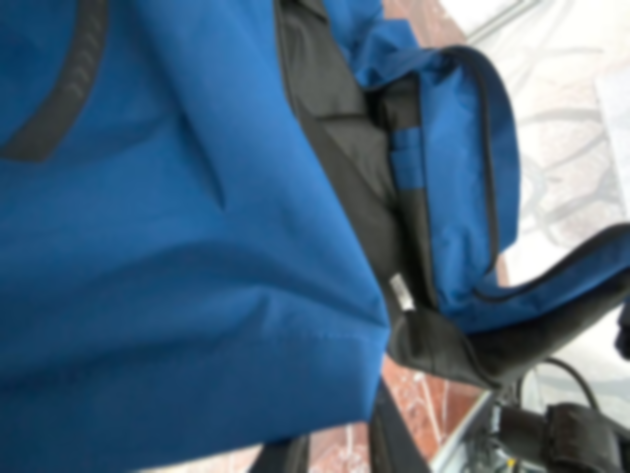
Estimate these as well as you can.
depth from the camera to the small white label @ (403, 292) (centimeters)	26.5
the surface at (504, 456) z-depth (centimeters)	36.4
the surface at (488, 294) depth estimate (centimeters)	26.1
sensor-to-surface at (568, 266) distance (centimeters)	21.0
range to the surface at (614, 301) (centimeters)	19.1
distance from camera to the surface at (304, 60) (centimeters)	20.5
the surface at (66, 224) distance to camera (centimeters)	9.1
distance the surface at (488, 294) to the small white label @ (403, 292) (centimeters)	9.0
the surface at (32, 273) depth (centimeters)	9.0
